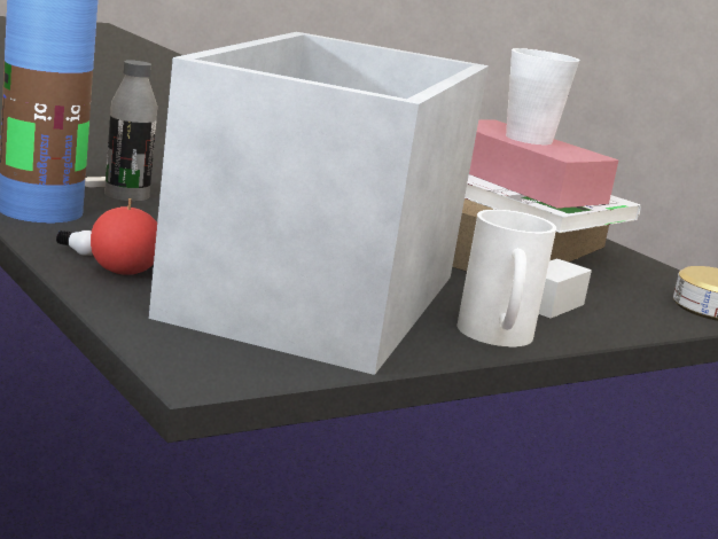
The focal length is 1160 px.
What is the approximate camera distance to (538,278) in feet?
3.38

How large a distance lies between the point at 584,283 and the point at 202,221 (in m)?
0.42

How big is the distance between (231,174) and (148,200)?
42.5 centimetres

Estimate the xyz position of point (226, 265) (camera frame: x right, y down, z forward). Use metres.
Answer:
(-0.108, -0.003, 0.946)

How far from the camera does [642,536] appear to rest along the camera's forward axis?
8.331ft

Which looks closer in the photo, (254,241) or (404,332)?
(254,241)

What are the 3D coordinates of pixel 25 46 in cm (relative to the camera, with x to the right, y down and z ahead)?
(-32.6, -21.8, 113.5)

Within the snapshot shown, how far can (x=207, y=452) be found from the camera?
260.6 centimetres

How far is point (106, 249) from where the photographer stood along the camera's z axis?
1.04 metres

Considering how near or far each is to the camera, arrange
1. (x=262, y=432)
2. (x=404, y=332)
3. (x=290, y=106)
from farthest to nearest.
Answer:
(x=262, y=432), (x=404, y=332), (x=290, y=106)

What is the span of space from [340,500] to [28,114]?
151.3 centimetres

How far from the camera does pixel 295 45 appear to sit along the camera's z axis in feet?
3.80

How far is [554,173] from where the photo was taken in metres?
1.23

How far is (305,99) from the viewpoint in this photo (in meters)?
0.89

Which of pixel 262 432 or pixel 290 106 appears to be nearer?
pixel 290 106

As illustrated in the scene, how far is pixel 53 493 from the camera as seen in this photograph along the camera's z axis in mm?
2338

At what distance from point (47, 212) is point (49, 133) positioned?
8.3 centimetres
